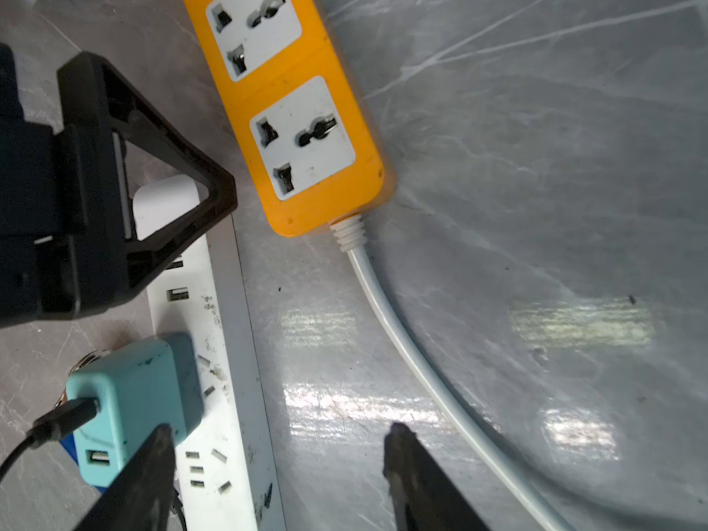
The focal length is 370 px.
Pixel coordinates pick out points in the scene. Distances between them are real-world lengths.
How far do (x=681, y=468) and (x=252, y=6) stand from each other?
217 mm

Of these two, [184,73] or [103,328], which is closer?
[184,73]

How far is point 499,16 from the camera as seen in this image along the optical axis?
148mm

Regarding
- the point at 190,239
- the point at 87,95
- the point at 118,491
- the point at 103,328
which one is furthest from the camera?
the point at 103,328

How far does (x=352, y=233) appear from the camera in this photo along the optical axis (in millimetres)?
155

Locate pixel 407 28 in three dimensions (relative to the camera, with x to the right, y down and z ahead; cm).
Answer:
(2.1, -9.2, 15.5)

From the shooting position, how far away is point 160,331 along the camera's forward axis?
6.70 inches

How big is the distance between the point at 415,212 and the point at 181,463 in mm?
120

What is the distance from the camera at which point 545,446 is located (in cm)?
16.6

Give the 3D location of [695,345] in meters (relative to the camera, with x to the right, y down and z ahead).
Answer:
(0.110, 0.024, 0.152)

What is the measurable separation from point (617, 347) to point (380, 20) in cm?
14.7

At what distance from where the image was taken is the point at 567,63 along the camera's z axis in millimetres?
147

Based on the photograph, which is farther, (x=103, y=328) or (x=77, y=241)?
(x=103, y=328)

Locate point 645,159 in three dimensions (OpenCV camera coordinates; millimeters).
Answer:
(96, -35, 147)

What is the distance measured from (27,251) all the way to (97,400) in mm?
71

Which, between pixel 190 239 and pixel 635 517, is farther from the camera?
pixel 635 517

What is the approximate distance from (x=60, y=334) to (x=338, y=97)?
0.754 ft

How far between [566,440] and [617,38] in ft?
0.444

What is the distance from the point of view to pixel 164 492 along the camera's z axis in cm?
7.6

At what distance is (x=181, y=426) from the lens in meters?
0.156

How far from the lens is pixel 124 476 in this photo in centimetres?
7.0

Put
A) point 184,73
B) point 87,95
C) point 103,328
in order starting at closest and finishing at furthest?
point 87,95, point 184,73, point 103,328

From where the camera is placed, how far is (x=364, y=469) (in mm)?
184
